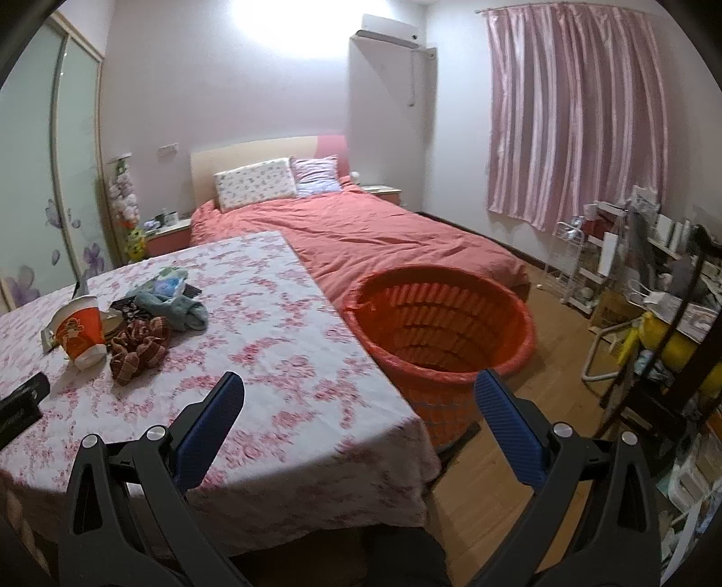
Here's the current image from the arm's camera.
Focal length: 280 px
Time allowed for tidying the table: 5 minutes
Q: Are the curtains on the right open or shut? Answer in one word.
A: Shut
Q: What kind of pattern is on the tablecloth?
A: Pink flowers on white
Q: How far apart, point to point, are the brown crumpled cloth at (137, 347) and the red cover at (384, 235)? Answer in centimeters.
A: 125.2
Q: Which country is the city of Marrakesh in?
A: Marrakesh is in Morocco.
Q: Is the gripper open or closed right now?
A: Wide open
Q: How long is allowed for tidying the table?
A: Tidying the table is allowed 5 minutes.
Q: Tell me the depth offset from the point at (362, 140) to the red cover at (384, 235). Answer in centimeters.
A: -119.5
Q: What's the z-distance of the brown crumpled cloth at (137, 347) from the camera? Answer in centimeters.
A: 24.0
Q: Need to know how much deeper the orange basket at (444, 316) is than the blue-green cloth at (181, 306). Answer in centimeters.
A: 21.4
